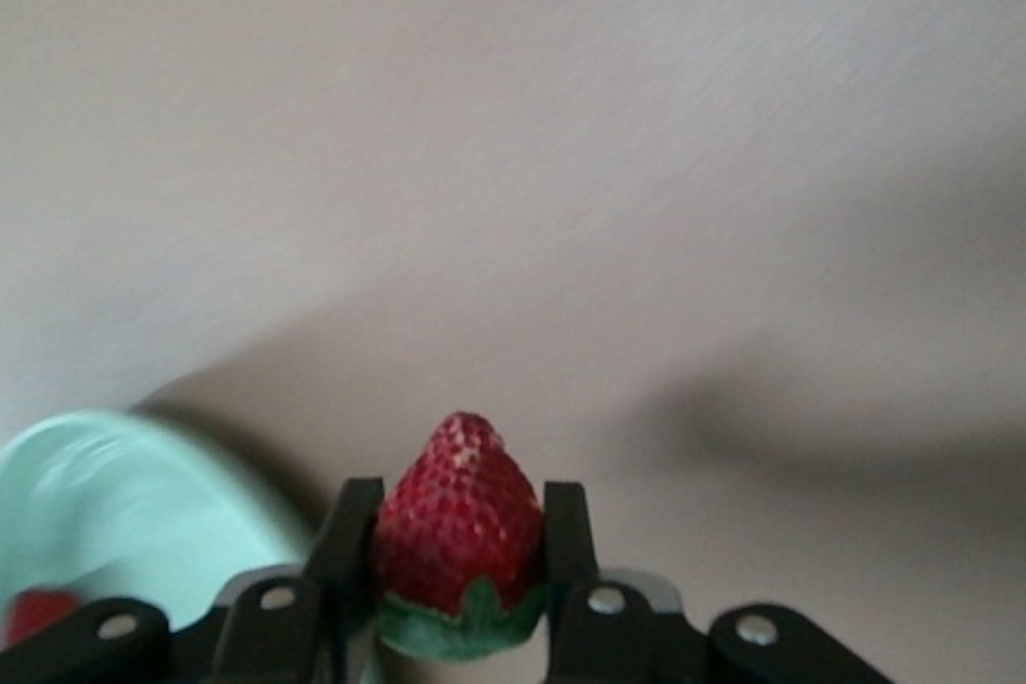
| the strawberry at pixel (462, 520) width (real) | 27mm |
